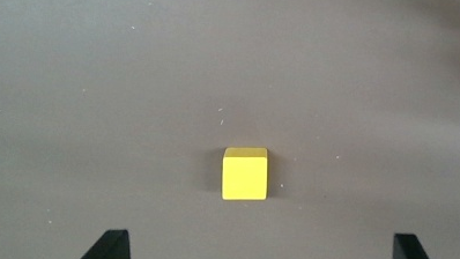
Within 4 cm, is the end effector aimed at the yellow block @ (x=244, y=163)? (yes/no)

no

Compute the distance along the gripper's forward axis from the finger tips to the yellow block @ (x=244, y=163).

around 32.9 cm

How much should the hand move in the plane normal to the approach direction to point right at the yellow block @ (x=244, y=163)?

left by 4.3 cm, down by 7.0 cm

